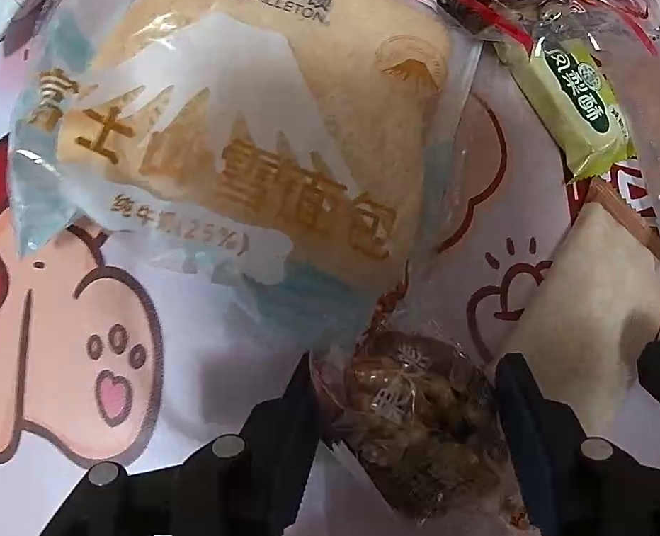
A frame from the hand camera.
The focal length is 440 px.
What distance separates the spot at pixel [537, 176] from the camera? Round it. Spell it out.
Fifteen centimetres.
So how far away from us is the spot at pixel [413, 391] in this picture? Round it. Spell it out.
Nine centimetres.
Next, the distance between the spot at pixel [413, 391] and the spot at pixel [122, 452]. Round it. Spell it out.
Ten centimetres.
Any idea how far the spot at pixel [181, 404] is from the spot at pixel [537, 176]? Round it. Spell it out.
Fifteen centimetres.
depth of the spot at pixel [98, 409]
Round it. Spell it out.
Twelve centimetres.
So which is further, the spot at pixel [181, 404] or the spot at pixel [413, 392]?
The spot at pixel [181, 404].
